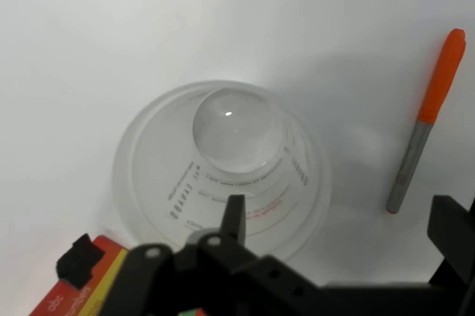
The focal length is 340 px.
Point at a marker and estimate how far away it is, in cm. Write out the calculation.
Position in the image: (421, 128)
Opposite edges: (388, 211), (461, 29)
Apparent size = √((461 - 388)² + (211 - 29)²) = 196 px
Physical size ≈ 14.1 cm
Depth = focal length · physical size / apparent size = 340 · 14.1 / 196 = 24.5 cm
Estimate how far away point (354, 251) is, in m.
0.298
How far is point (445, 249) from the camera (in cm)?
14.6
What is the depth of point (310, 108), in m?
0.251
